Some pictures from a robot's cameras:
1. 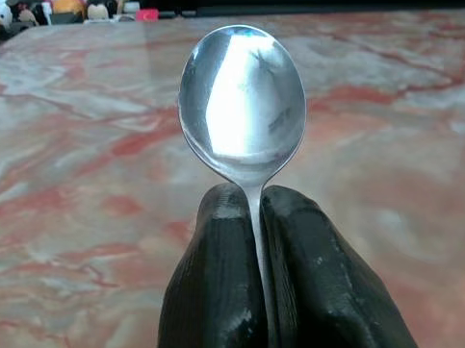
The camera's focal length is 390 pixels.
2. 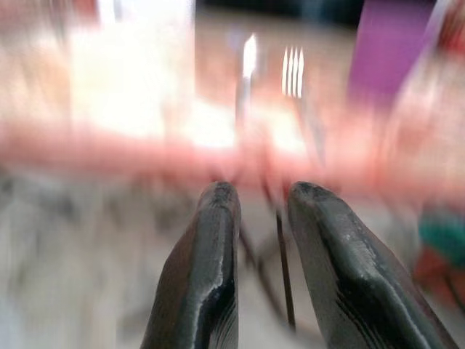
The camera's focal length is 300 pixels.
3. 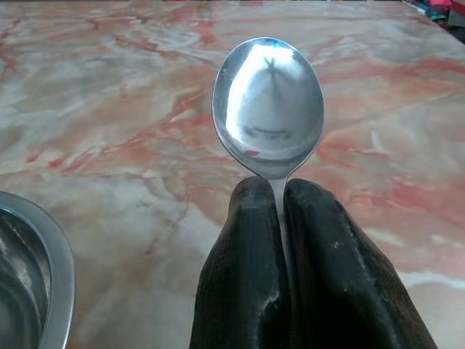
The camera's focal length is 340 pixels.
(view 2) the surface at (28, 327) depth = 78 cm
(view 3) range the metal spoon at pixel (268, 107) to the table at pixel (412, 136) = 18 cm
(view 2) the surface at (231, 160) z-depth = 22 cm
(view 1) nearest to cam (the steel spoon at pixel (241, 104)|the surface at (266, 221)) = The surface at (266, 221)
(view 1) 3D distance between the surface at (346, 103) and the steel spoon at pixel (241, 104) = 26 cm
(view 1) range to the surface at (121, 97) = 37 cm
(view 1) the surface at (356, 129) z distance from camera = 31 cm
